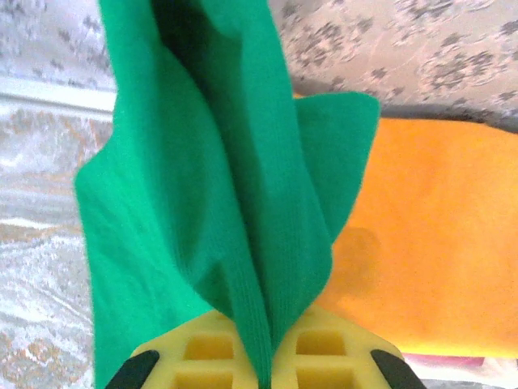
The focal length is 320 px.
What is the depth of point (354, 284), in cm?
24.2
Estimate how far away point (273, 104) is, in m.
0.076
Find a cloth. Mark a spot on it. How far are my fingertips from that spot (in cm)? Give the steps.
Where the fingertips would meet: pixel (263, 314), depth ≈ 9.3 cm
Cloth: pixel (425, 275), depth ≈ 25.1 cm
Forward = object depth - fingertip depth = 25.1 - 9.3 = 15.8 cm
Right of the fingertips ≈ 13.1 cm
Down from the fingertips ≈ 2.9 cm
Total distance = sqrt(forward^2 + right^2 + down^2) = sqrt(15.8^2 + 13.1^2 + 2.9^2) = 20.7 cm
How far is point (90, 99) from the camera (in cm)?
31.7
